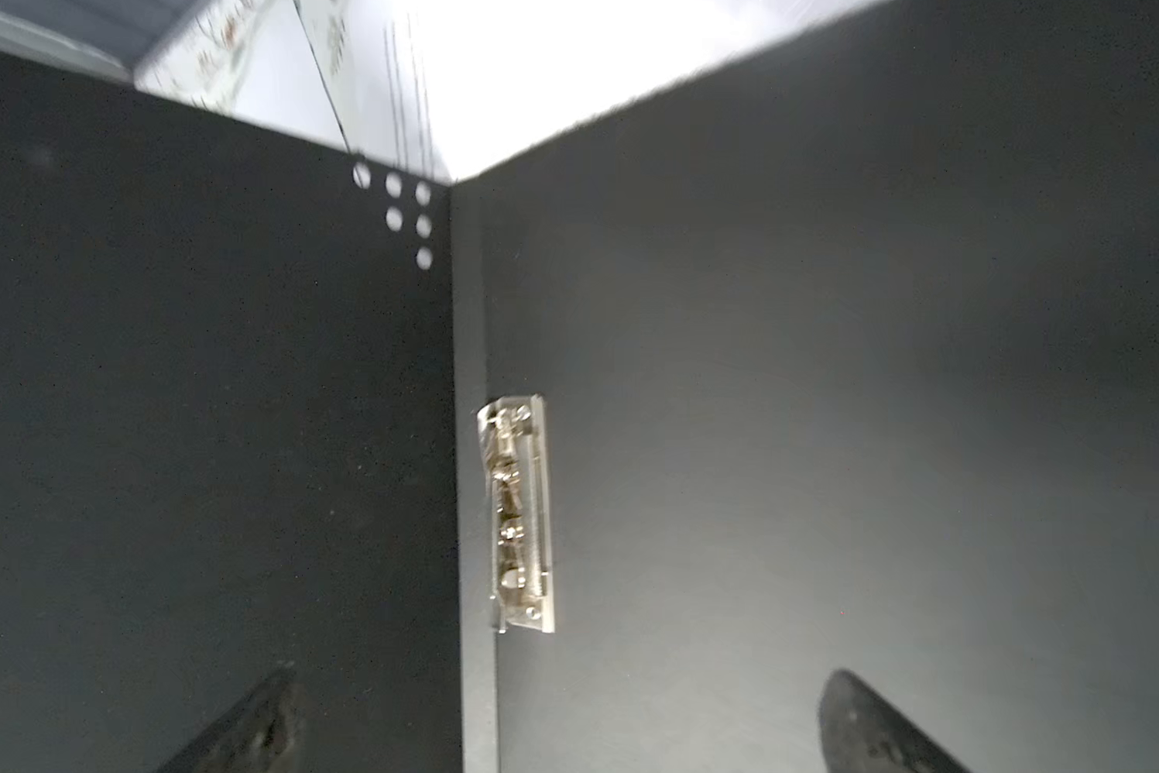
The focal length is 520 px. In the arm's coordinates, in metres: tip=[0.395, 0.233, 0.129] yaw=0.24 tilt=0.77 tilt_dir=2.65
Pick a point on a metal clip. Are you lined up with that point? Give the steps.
Metal clip: at (510, 420)
Where the gripper would land if lowered vertically: (742, 560)
Offset right in the image: about -0.105 m
Offset up in the image: about 0.045 m
Image right, in the arm's axes = (cos(yaw), sin(yaw)) = (cos(0.24), sin(0.24)) = (0.971, 0.238)
Image up, in the arm's axes = (-sin(yaw), cos(yaw)) = (-0.238, 0.971)
Move = offset right * image right + offset up * image up = -0.105 * (0.971, 0.238) + 0.045 * (-0.238, 0.971) = (-0.113, 0.019) m
New position = tip + move = (0.395, 0.233) + (-0.113, 0.019) = (0.282, 0.252) m
Distance to move = sqrt((-0.113)^2 + 0.019^2) = 0.115 m
Lined up (within 0.02 m)? 0.115 >= 0.02, so no
